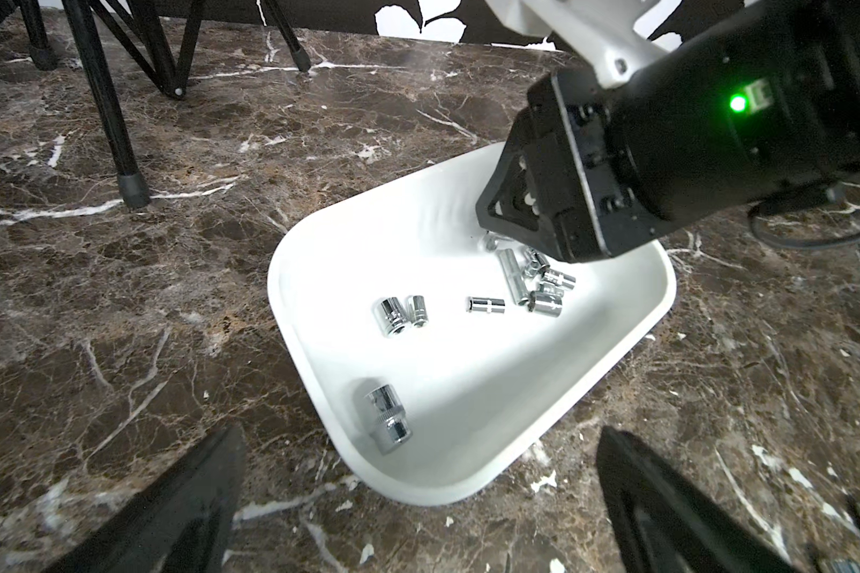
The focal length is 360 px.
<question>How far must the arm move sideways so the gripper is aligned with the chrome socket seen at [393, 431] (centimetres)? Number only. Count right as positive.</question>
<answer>-1.7</answer>
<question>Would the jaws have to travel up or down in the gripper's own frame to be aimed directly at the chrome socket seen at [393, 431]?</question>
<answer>down</answer>
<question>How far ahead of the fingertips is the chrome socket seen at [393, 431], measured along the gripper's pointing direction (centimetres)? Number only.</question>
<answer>7.1</answer>
